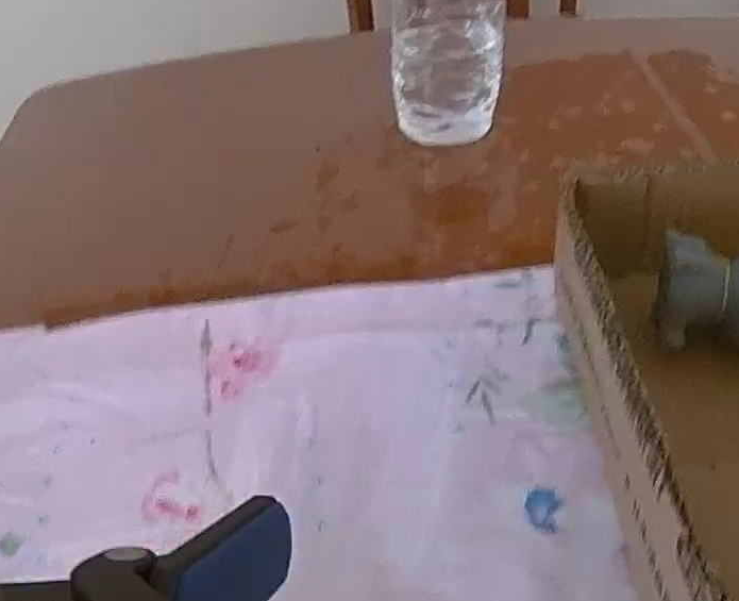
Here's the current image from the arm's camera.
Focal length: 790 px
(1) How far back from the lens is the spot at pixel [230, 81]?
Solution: approximately 56.1 cm
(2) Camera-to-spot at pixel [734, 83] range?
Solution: approximately 50.9 cm
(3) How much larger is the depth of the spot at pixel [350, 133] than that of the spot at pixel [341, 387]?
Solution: approximately 15.7 cm
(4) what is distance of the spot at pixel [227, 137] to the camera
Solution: approximately 50.7 cm
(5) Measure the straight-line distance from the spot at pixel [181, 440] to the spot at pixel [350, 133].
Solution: approximately 24.3 cm
